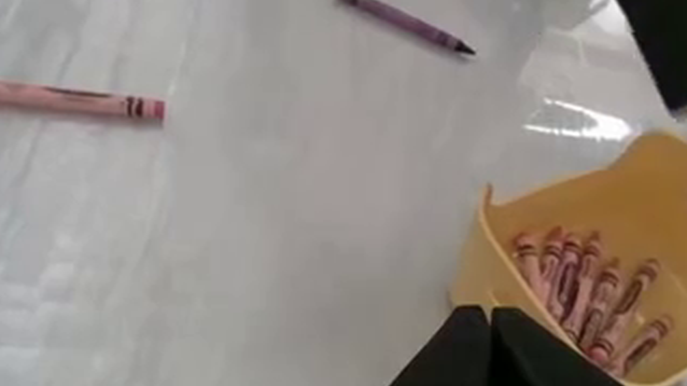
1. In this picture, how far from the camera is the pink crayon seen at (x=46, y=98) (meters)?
0.311 meters
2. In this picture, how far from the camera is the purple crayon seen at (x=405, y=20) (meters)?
0.459 meters
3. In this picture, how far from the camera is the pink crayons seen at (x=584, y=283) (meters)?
0.322 meters
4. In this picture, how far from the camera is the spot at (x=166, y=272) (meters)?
0.274 meters
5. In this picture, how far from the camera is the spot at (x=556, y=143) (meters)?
0.437 meters
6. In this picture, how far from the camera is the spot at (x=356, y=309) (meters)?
0.293 meters
